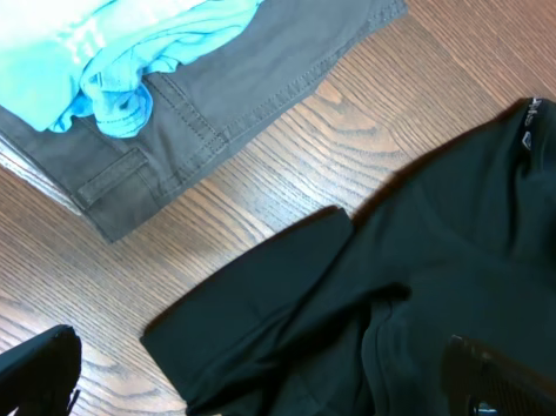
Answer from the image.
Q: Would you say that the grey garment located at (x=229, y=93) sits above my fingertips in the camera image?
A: yes
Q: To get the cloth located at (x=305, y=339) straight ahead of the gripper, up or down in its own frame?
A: down
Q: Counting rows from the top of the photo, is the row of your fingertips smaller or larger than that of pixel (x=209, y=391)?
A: smaller
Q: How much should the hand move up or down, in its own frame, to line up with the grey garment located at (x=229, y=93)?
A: up 0.035 metres
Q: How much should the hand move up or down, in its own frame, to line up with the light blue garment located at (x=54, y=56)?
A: up 0.058 metres
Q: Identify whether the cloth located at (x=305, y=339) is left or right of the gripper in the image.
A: right
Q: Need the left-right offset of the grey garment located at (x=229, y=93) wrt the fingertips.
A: left 0.021 metres
